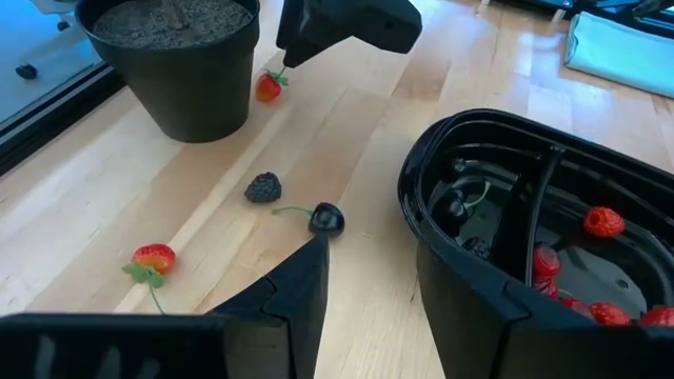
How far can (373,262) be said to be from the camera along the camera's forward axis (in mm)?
241

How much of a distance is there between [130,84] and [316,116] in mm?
153

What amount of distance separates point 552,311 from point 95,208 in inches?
11.12

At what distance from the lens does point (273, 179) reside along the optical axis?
0.835ft

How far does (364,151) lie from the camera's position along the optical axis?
30.5cm

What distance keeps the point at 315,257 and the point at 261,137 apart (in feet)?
0.76

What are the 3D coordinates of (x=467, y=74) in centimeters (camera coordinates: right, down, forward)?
(14.7, -13.8, 39.4)

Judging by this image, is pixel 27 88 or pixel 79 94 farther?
pixel 27 88

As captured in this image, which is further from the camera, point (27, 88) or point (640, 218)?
point (27, 88)

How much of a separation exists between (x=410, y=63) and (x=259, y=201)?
0.25 metres

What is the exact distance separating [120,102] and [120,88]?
0.78 inches

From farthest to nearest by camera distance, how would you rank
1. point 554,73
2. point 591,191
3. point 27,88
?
point 27,88 → point 554,73 → point 591,191

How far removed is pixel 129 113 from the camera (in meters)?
0.30

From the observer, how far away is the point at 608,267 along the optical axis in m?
0.25

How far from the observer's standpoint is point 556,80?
404mm

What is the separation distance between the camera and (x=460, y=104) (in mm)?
358

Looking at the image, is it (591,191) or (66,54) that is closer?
(591,191)

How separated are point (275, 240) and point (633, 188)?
0.903ft

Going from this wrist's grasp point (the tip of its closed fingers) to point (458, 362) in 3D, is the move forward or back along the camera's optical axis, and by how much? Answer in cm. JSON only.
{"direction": "back", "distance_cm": 3.7}

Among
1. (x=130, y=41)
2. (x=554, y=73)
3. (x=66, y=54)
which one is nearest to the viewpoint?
(x=130, y=41)

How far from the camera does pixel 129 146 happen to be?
28.2 cm

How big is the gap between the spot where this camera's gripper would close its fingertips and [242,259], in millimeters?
147

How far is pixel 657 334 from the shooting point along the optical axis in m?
0.03

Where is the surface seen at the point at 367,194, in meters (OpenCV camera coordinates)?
(0.022, 0.001, 0.276)

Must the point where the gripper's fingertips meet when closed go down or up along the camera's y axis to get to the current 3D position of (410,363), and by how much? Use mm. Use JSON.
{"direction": "down", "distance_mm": 83}

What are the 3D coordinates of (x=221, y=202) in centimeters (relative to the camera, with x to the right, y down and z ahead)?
(-9.0, 0.7, 25.8)

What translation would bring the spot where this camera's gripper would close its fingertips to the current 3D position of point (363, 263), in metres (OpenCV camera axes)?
(0.007, 0.030, 0.130)
